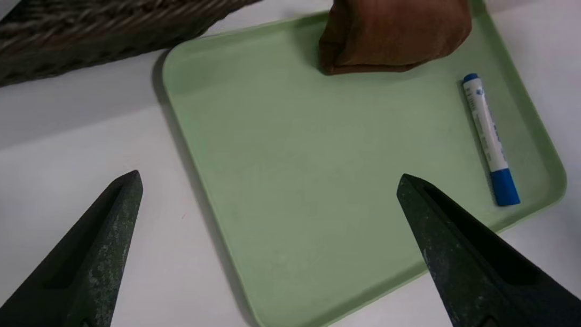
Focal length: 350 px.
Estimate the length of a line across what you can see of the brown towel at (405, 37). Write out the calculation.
Actual span ≈ 13.8 cm
Endpoints: (321, 37), (466, 37)
Span in pixels = 466 - 321 = 145 px
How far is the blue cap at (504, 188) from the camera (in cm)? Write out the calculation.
Actual span ≈ 3.7 cm
Endpoints: (499, 170), (509, 205)
Span in pixels = sqrt((509 - 499)^2 + (205 - 170)^2) = 36 px
Distance from the camera = focal length * actual span / span in pixels = 350 * 3.7 / 36 = 36.0 cm
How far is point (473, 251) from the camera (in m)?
0.09
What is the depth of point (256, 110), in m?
0.31
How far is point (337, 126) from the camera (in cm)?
33.0
